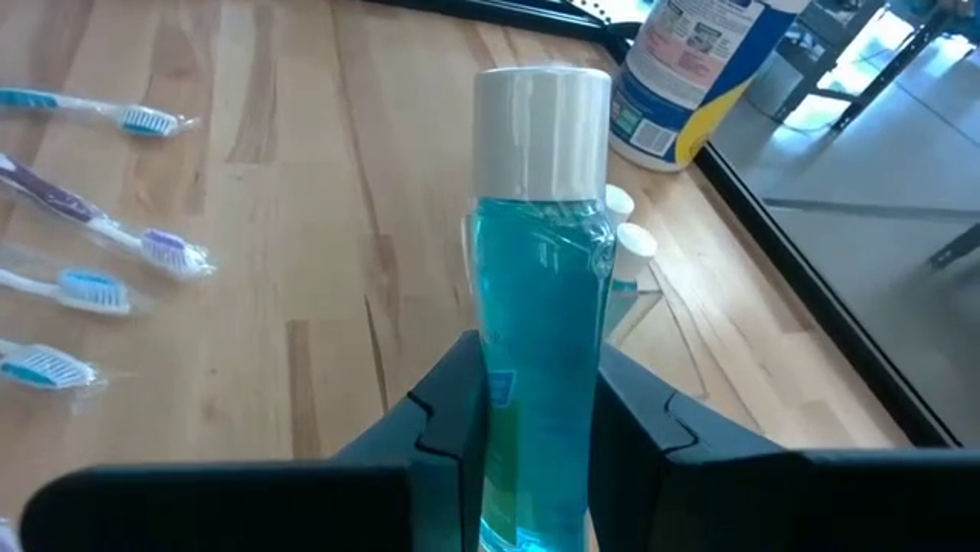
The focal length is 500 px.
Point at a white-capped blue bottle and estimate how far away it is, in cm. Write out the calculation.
Position in the image: (542, 244)
Edges: (478, 309), (604, 309)
Span in the image = 604 - 478 = 126 px
Actual span: about 2.1 cm
Depth = focal length * actual span / span in the image = 500 * 2.1 / 126 = 8.3 cm
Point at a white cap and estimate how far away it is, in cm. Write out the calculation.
Position in the image: (539, 105)
Edges: (473, 130), (607, 136)
Span in the image = sqrt((607 - 473)^2 + (136 - 130)^2) = 134 px
Actual span: about 2.2 cm
Depth = focal length * actual span / span in the image = 500 * 2.2 / 134 = 8.2 cm
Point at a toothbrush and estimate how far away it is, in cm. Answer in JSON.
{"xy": [161, 247], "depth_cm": 25.3}
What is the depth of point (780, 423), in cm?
32.1
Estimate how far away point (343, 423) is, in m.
0.237
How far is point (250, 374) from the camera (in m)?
0.238
